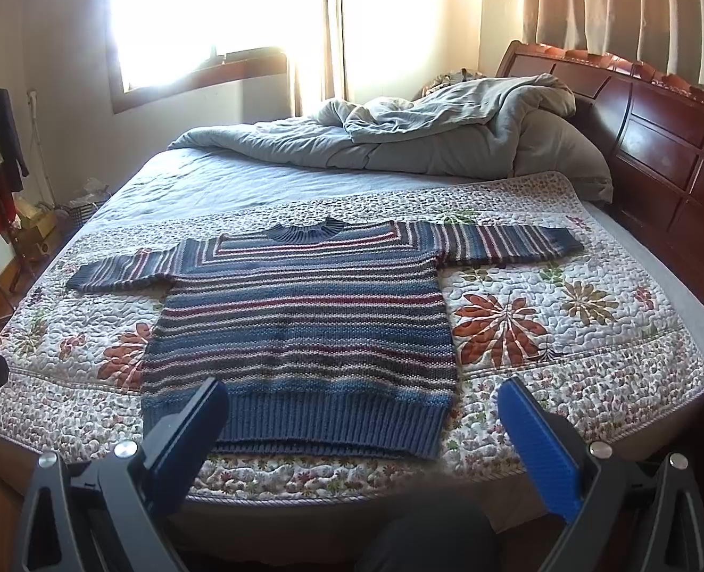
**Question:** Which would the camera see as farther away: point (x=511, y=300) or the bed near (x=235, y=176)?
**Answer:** the bed near (x=235, y=176)

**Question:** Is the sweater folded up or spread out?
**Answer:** The sweater is spread out flat with its sleeves stretched to the sides.

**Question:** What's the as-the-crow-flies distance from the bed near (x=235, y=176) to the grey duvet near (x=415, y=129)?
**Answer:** approx. 699 millimetres

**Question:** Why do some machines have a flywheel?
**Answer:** A flywheel stores rotational energy and helps keep the machine's speed steady.

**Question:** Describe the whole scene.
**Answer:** A striped knitted sweater is spread out on a floral quilted cover on a bed, with two blue-padded gripper fingers in the foreground. A rumpled grey duvet lies toward the back of the bed, next to a dark reddish wooden headboard. Sunlight comes in through a window behind the bed.

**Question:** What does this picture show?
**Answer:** It shows a striped sweater laid out on a bed in a sunlit room, seen from behind a pair of gripper fingers.

